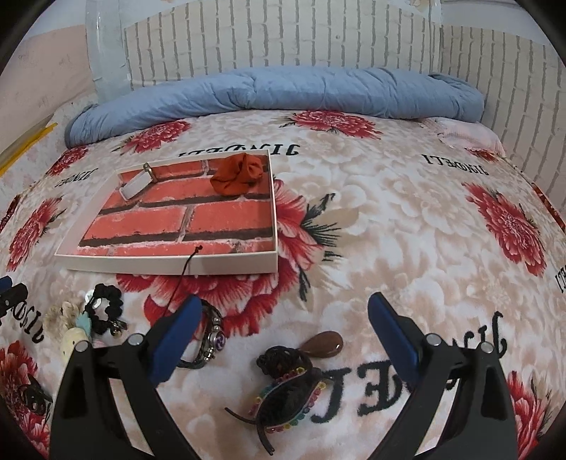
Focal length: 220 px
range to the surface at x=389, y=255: 0.237 metres.
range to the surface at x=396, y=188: 0.329 metres.
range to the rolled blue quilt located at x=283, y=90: 0.630 metres.
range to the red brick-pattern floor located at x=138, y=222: 0.276 metres.
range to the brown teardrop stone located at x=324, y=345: 0.165 metres.
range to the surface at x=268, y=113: 0.647 metres.
